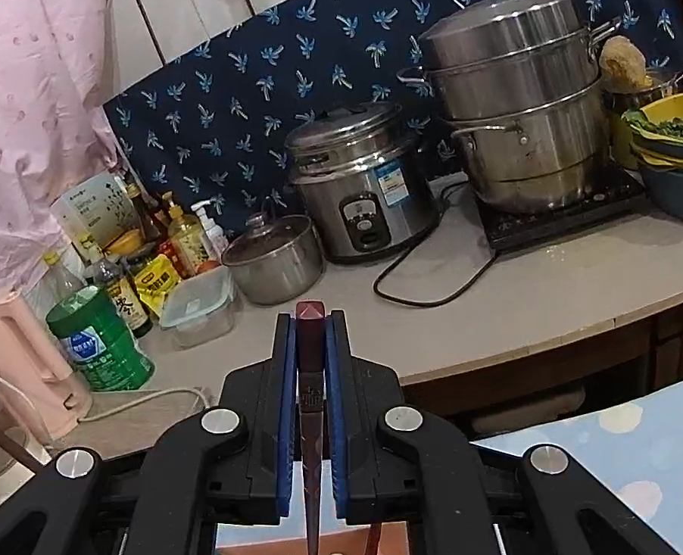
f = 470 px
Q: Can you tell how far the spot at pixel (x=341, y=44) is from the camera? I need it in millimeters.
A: Depth: 921 mm.
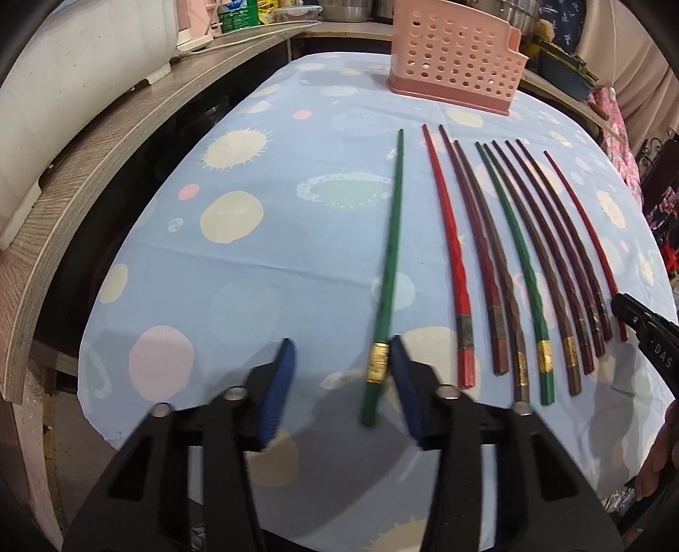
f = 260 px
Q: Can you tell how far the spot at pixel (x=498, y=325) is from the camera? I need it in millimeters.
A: Depth: 127 mm.
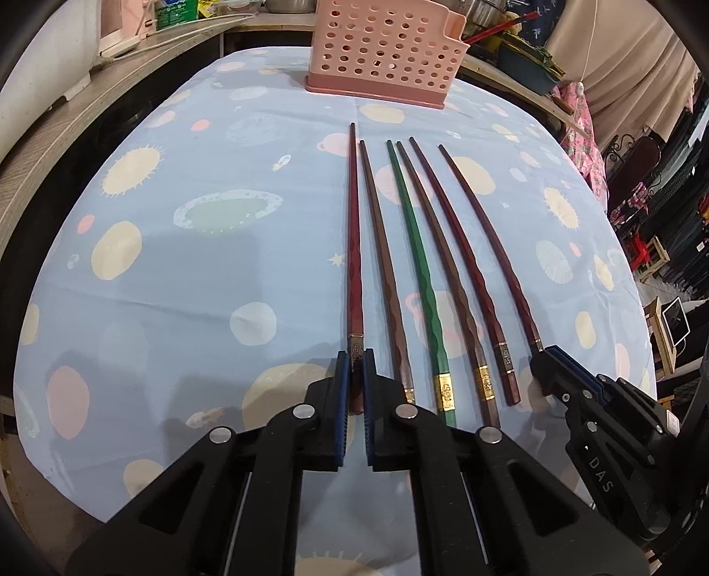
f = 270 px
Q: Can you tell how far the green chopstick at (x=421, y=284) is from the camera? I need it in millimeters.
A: Depth: 159 mm.
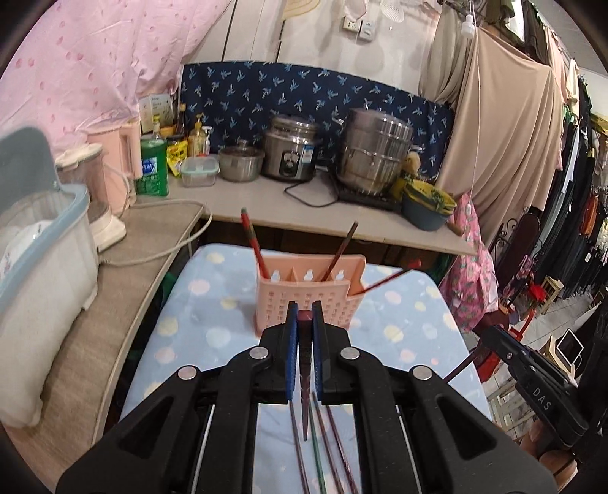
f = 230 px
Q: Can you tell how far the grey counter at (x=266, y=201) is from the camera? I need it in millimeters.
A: Depth: 764 mm.
